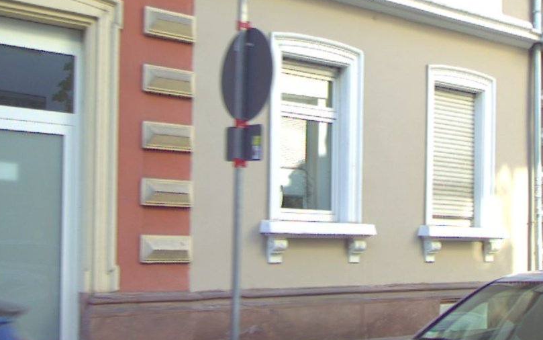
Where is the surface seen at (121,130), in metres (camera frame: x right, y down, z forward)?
(-1.44, -0.37, 6.31)

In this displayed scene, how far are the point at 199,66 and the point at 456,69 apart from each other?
3.91 meters

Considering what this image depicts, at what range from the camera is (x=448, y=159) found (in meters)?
9.16

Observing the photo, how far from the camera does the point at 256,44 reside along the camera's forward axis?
4309 mm

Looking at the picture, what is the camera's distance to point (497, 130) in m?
9.47

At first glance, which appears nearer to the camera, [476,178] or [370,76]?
[370,76]

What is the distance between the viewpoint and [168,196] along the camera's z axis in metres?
6.55

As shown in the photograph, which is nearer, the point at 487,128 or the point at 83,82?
the point at 83,82

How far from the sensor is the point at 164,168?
6548mm

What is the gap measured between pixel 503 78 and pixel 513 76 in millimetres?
208

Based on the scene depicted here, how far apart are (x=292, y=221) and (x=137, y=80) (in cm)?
219

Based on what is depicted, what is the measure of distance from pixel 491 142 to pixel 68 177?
5.96 m

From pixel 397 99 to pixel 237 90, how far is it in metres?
4.54

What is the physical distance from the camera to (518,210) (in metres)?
9.67

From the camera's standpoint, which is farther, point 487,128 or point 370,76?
point 487,128

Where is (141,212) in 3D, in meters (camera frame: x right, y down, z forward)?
(-1.27, 0.40, 6.40)

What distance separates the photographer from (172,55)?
6.73 m

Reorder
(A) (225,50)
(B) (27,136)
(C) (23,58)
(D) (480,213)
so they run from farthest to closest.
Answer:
(D) (480,213)
(C) (23,58)
(B) (27,136)
(A) (225,50)

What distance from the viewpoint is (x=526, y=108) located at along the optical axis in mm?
9905

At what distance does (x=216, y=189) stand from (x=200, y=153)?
0.40 meters

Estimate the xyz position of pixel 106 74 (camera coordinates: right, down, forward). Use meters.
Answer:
(-1.57, -0.86, 6.25)

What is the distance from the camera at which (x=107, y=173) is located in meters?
6.19

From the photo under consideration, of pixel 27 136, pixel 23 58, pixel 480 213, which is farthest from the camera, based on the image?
pixel 480 213
